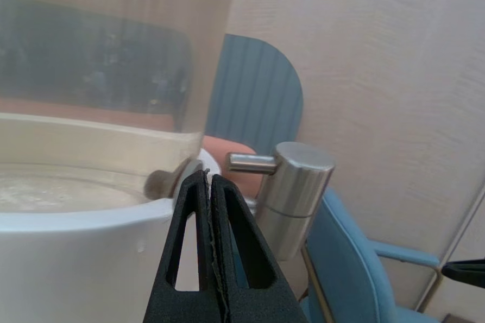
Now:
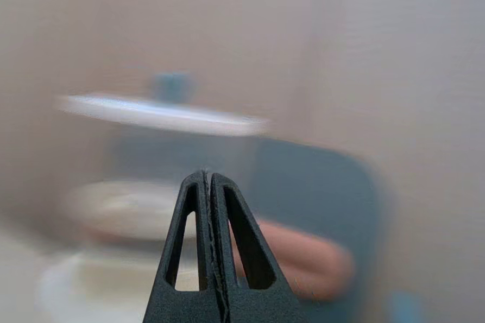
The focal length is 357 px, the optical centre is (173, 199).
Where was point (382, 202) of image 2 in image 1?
[302, 91]
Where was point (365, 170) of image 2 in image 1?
[286, 53]
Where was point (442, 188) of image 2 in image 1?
[360, 70]
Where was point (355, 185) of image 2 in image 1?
[275, 72]
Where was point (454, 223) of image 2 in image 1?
[369, 108]
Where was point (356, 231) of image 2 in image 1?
[276, 125]
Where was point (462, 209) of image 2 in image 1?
[376, 92]
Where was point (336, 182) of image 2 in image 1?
[255, 69]
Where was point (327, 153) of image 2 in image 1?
[246, 34]
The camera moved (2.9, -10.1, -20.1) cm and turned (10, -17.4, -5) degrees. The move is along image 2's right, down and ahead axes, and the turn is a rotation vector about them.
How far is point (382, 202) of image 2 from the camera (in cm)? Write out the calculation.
Match in image 1: (302, 91)
Lens distortion: small
With the camera's turn undone = (302, 91) rotated by (-10, 17.4, 5) degrees = (444, 162)
Parallax in x = 444 − 382 = 62 px
Pixels from centre = 444 − 173 = 271 px
Depth = (focal length × move right − pixels from centre × move ahead) ÷ parallax = (357 × 2.9 − 271 × (-20.1)) ÷ 62 = (1035.3 − (-5447.1)) ÷ 62 = 6482.4 ÷ 62 = 104.6 cm
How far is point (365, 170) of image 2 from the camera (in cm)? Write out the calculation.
Match in image 1: (286, 53)
Lens distortion: small
With the camera's turn undone = (286, 53) rotated by (-10, 17.4, 5) degrees = (423, 121)
Parallax in x = 423 − 365 = 58 px
Pixels from centre = 423 − 173 = 250 px
Depth = (focal length × move right − pixels from centre × move ahead) ÷ parallax = (357 × 2.9 − 250 × (-20.1)) ÷ 58 = (1035.3 − (-5025)) ÷ 58 = 6060.3 ÷ 58 = 104.5 cm
